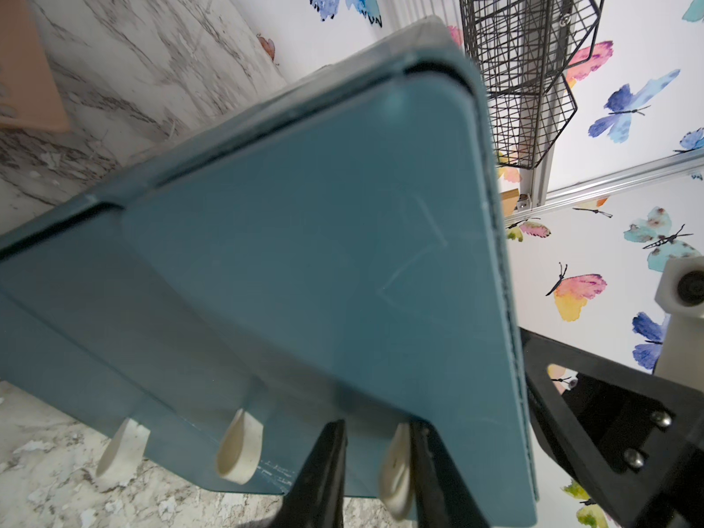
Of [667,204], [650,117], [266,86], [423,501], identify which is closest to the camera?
[423,501]

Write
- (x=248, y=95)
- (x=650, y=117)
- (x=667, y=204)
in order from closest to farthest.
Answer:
(x=248, y=95), (x=650, y=117), (x=667, y=204)

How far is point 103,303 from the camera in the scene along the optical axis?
87 mm

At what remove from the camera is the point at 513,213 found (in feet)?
2.502

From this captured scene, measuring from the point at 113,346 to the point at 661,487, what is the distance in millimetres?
205

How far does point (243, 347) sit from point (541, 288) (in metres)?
0.768

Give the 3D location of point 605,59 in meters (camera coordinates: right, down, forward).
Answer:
(0.403, -0.304, 0.440)

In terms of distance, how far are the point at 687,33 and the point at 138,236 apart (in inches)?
27.84

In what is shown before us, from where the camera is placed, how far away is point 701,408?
10.2 centimetres

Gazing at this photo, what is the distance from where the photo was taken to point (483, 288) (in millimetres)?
58

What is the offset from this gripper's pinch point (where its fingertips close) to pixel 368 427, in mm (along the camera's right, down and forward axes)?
(-3, -1, 4)

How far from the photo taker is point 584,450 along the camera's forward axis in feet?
0.364

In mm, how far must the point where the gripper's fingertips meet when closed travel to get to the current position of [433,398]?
26

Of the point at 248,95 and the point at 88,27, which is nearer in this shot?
the point at 88,27

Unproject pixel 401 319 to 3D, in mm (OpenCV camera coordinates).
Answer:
(11, 12, 66)

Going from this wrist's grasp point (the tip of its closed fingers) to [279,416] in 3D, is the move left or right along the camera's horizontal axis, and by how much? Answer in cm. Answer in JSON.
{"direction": "left", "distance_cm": 3.5}

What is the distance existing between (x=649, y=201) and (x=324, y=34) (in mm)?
784

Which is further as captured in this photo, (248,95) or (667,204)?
(667,204)

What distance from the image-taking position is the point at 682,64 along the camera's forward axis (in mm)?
438

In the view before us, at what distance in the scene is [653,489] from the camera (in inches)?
4.01

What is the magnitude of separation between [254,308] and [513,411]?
0.075 meters

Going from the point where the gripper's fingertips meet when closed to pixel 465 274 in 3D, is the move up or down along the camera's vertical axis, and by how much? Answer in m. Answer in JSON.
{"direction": "up", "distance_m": 0.050}

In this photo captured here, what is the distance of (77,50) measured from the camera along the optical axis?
21.7 cm

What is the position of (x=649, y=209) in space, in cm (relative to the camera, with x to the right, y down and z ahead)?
(69.3, -12.0, 63.0)

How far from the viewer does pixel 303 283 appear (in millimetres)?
64

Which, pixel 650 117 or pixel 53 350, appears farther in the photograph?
pixel 650 117
